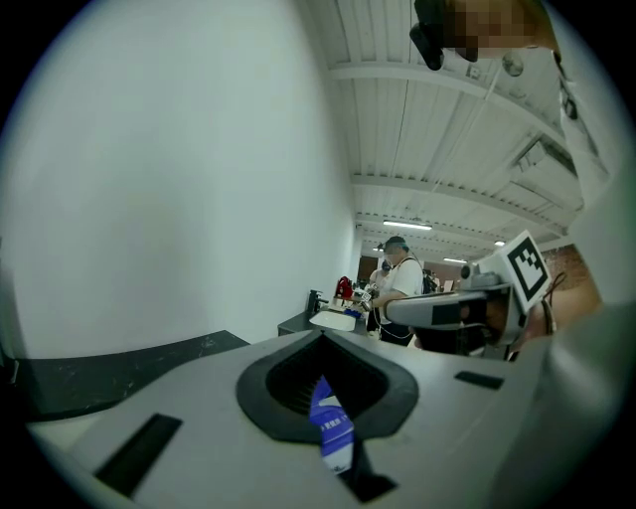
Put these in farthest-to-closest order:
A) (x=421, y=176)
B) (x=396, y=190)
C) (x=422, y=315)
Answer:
(x=396, y=190)
(x=421, y=176)
(x=422, y=315)

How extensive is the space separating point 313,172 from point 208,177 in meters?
0.783

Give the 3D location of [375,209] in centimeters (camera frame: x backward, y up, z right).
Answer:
(-377.4, 122.4, 148.2)

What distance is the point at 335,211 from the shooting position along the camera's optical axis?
1.737 meters

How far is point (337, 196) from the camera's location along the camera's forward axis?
5.734 feet

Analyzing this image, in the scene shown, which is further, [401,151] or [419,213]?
[419,213]

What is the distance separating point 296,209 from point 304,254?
1.073 ft

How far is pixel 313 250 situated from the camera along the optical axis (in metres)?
1.172

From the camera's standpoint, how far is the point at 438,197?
252.3 centimetres

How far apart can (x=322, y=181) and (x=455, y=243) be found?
5666 millimetres

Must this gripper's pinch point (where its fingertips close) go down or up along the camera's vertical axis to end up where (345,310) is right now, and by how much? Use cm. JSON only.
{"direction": "down", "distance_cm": 45.2}

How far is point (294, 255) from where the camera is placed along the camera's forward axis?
863 millimetres

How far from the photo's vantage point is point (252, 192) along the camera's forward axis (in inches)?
18.63

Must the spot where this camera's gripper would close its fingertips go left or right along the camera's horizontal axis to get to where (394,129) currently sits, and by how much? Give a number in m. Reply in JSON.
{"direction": "right", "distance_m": 0.957}

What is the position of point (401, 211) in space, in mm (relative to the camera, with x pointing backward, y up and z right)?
(-3530, 1140, 2138)

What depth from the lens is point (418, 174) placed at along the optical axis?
2.151 m

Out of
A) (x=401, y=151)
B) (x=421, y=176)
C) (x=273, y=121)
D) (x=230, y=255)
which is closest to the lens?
(x=230, y=255)

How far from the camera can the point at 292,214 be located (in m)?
0.772

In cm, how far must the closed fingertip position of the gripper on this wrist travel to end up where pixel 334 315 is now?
113.5

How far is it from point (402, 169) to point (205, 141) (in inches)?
110.74

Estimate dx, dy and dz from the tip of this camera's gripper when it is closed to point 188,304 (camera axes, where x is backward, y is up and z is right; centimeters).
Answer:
(-18.3, -7.1, -33.5)

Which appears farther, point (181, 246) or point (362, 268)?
point (362, 268)

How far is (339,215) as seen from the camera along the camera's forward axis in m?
1.975

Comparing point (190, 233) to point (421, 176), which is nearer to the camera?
point (190, 233)

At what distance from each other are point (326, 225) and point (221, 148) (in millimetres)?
1166

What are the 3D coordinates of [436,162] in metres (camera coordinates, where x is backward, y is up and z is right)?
(-1.758, 1.442, 1.821)

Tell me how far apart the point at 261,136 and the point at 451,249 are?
20.529 feet
